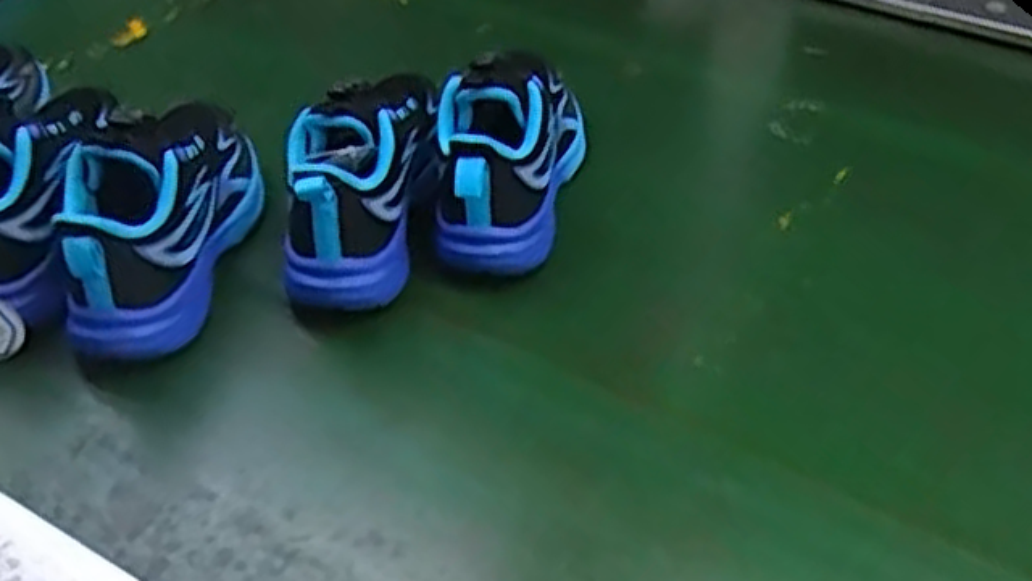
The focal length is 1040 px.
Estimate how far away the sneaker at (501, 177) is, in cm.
70.2
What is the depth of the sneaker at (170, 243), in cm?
66.7
